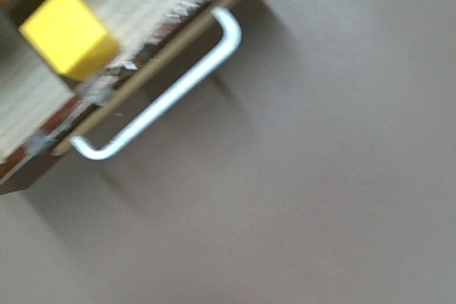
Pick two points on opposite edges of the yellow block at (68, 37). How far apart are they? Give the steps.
True size ≈ 5.2 cm
Opposite edges: (44, 59), (93, 16)
Size in the image = √((93 − 44)² + (59 − 16)²) = 65 px
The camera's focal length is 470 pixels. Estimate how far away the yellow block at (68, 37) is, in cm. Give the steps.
Distance from the camera = focal length × true size / size in the image = 470 × 5.2 / 65 = 37.6 cm
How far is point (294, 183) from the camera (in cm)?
53.7
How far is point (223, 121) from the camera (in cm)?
53.5
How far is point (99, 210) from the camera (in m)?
0.557
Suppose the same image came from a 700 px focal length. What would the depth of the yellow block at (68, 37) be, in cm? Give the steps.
Distance from the camera = focal length × true size / size in the image = 700 × 5.2 / 65 = 56.0 cm
